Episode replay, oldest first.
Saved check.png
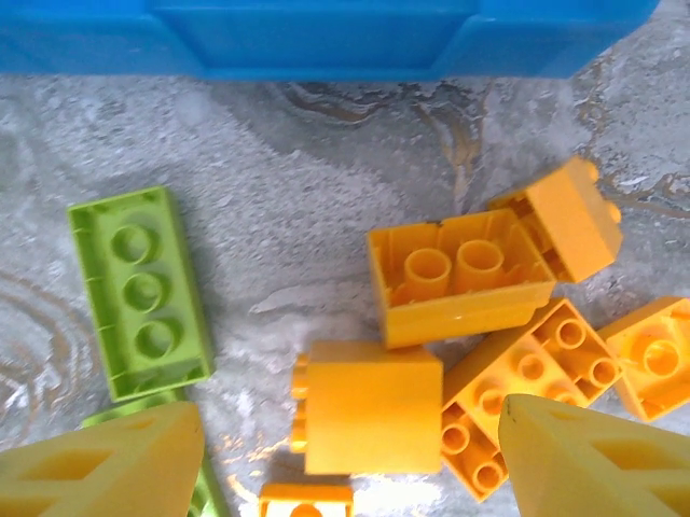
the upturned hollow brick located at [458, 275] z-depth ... 12.5 cm
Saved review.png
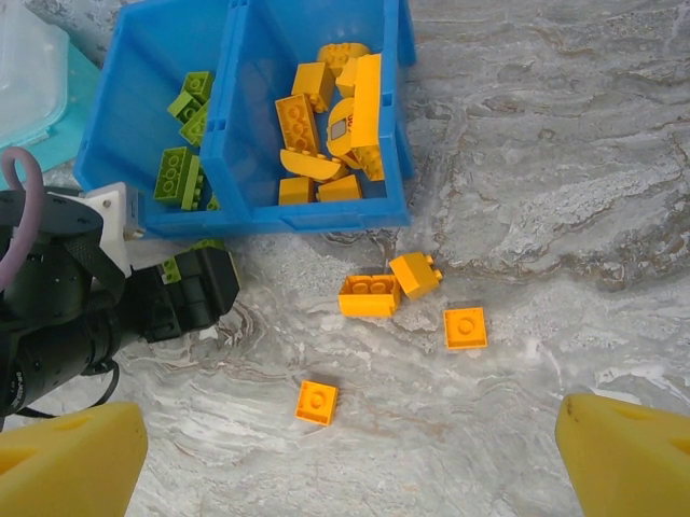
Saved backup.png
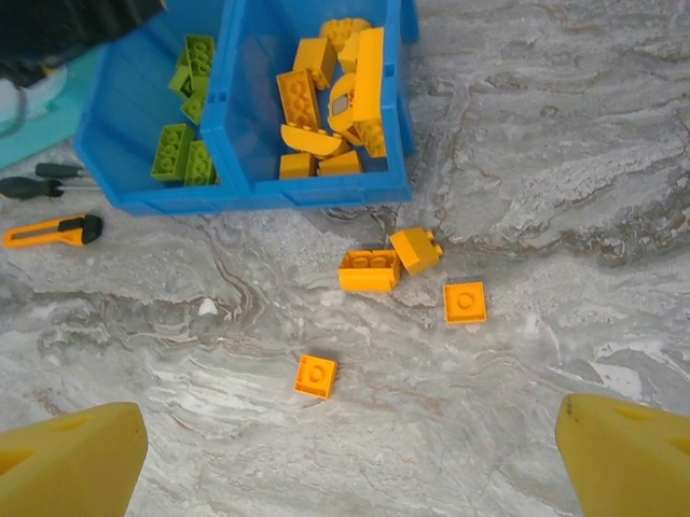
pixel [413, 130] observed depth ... 38.9 cm
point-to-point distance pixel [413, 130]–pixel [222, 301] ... 24.9 cm
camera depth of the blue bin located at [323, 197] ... 37.5 cm
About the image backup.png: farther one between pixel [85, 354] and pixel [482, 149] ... pixel [85, 354]
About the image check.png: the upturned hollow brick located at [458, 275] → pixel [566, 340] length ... 4.2 cm
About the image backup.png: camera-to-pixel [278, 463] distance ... 36.0 cm
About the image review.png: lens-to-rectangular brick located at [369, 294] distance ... 35.0 cm
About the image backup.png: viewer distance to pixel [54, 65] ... 28.9 cm
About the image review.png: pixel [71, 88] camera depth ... 51.6 cm
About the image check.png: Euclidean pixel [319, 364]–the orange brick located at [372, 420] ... 2.2 cm
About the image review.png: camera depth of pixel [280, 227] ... 39.5 cm
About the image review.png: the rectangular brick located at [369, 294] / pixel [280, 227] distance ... 10.9 cm
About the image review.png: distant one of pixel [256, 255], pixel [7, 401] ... pixel [256, 255]
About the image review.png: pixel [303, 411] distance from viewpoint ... 36.3 cm
